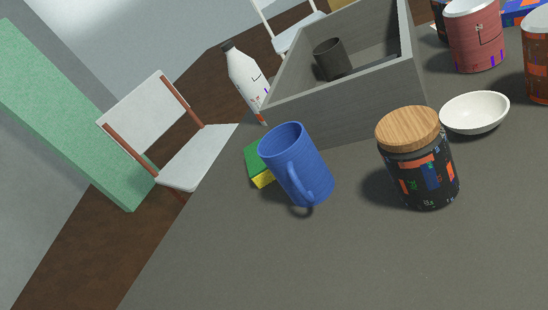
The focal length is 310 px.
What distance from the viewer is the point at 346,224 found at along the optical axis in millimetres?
423

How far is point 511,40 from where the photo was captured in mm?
529

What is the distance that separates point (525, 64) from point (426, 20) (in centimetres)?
232.9

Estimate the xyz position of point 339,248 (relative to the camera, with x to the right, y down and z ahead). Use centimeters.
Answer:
(8.6, 12.3, 40.0)

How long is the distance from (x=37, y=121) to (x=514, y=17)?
254.1 centimetres

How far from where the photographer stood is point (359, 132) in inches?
20.74

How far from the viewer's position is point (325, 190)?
47.3 centimetres

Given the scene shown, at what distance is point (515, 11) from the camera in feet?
1.762

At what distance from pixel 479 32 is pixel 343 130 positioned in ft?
0.816

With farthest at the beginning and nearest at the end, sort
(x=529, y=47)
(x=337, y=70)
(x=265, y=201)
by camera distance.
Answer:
(x=337, y=70) > (x=265, y=201) > (x=529, y=47)

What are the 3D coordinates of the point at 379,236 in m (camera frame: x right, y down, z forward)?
(0.132, 0.102, 0.385)

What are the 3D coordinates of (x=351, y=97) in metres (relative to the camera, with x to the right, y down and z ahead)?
(0.123, -0.091, 0.483)

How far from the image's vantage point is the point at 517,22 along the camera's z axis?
546 mm

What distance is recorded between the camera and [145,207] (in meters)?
2.477

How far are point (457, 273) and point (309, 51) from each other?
25.15 inches

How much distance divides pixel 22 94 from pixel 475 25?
2.523 metres

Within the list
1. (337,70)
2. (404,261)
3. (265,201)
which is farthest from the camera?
(337,70)

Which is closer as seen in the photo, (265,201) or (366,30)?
(265,201)

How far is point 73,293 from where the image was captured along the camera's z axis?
2084 millimetres

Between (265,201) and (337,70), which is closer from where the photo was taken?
(265,201)

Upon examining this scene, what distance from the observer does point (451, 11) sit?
1.564 ft

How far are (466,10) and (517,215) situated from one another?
31.1 cm

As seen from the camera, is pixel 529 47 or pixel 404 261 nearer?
pixel 404 261
